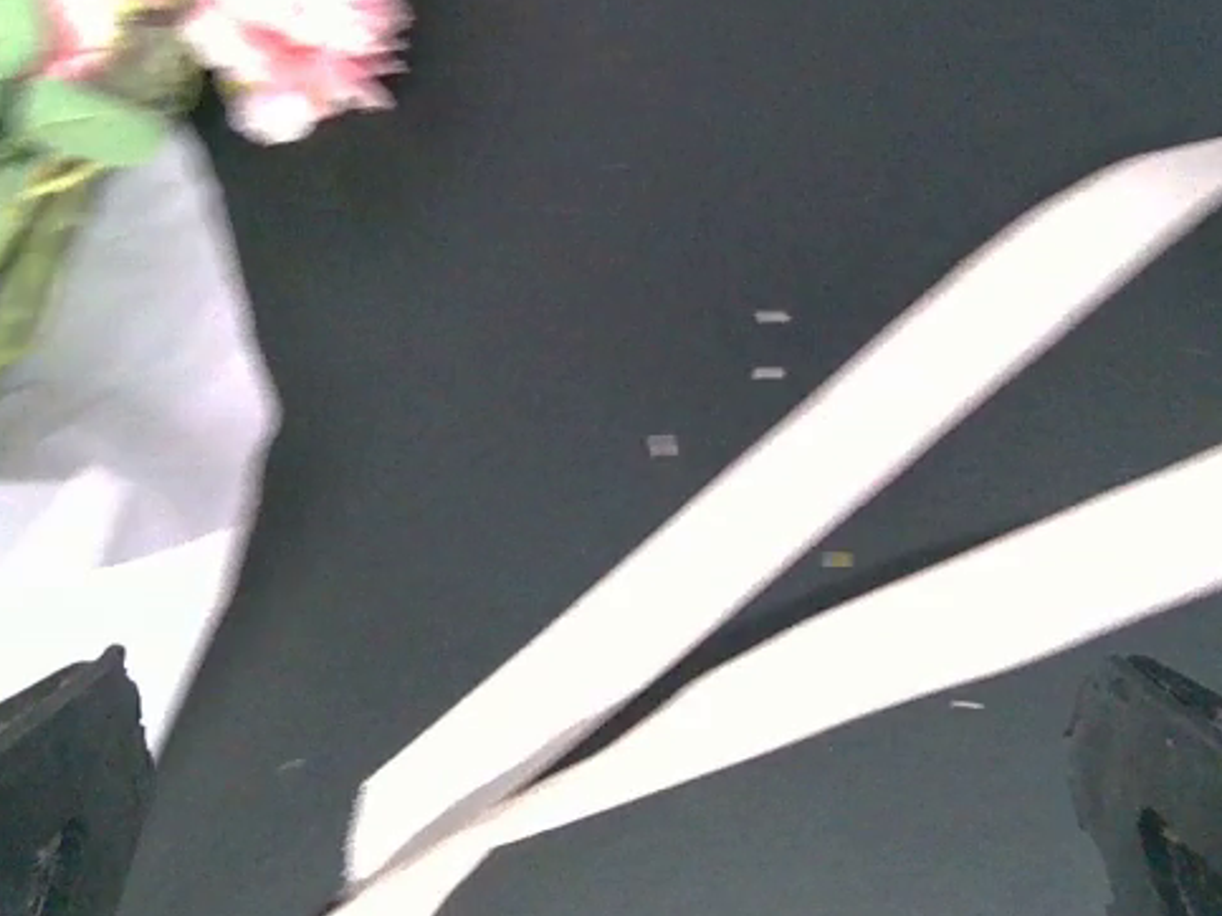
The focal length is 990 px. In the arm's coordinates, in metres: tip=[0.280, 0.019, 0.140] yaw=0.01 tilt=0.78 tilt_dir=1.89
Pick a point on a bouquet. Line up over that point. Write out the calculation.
Bouquet: at (1, 34)
Going straight down, the gripper lands at: (776, 679)
Gap right in the image ≈ -0.170 m
Gap up in the image ≈ 0.150 m
Image right, in the arm's axes = (cos(yaw), sin(yaw)) = (cos(0.01), sin(0.01)) = (1.000, 0.010)
Image up, in the arm's axes = (-sin(yaw), cos(yaw)) = (-0.010, 1.000)
Move = gap right × image right + gap up × image up = -0.170 × (1.000, 0.010) + 0.150 × (-0.010, 1.000) = (-0.172, 0.148) m
New position = tip + move = (0.280, 0.019) + (-0.172, 0.148) = (0.108, 0.167) m
Distance to move = √((-0.172)² + 0.148²) = 0.227 m
Lined up to begin with (within 0.02 m)? 0.227 ≥ 0.02, so no
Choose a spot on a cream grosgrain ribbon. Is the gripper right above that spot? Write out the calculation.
Cream grosgrain ribbon: at (1177, 535)
Going straight down, the gripper lands at: (776, 679)
Gap right in the image ≈ 0.082 m
Gap up in the image ≈ 0.028 m
Image right, in the arm's axes = (cos(yaw), sin(yaw)) = (cos(0.01), sin(0.01)) = (1.000, 0.010)
Image up, in the arm's axes = (-sin(yaw), cos(yaw)) = (-0.010, 1.000)
Move = gap right × image right + gap up × image up = 0.082 × (1.000, 0.010) + 0.028 × (-0.010, 1.000) = (0.082, 0.029) m
New position = tip + move = (0.280, 0.019) + (0.082, 0.029) = (0.362, 0.048) m
Distance to move = √(0.082² + 0.029²) = 0.087 m
Lined up (within 0.02 m)? 0.087 ≥ 0.02, so no
